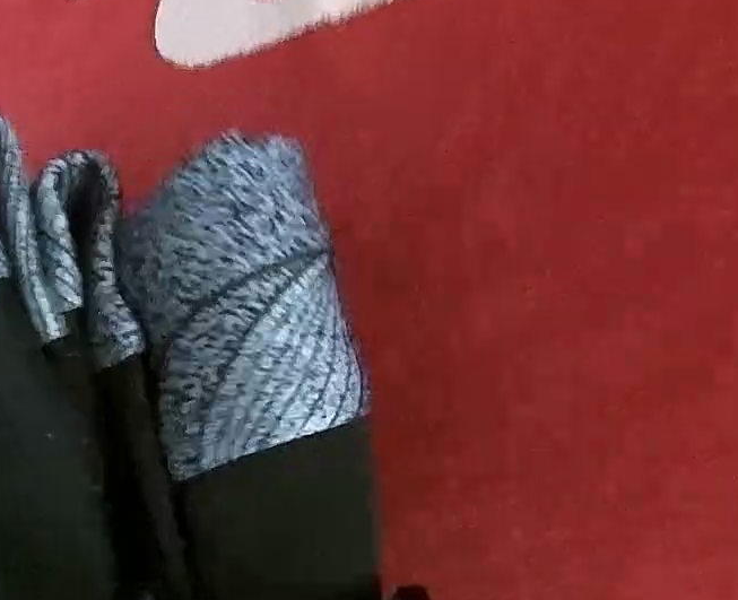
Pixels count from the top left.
Q1. Could you check if the spot at pixel (501, 165) is closer to the camera than 7 centimetres? (Y/N)
A1. N

Q2. Depth estimate for the spot at pixel (306, 436), please. Answer in cm.
A2. 11.6

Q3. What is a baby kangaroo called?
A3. A joey

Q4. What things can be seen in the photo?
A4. A black garment with a blue-grey patterned band, a red surface, a whitish shape

Q5. Is the pants at (79, 452) nearer than 6 centimetres to the camera or not? (Y/N)
A5. N

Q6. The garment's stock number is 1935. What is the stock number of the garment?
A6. The garment's stock number is 1935.

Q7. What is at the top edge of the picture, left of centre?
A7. It is a pale, whitish shape with a rounded end.

Q8. Find how much deeper the spot at pixel (214, 67) is than the spot at pixel (454, 315) in this image. Answer in cm.
A8. 3.9

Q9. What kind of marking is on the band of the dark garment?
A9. Dark flecks and curved lines

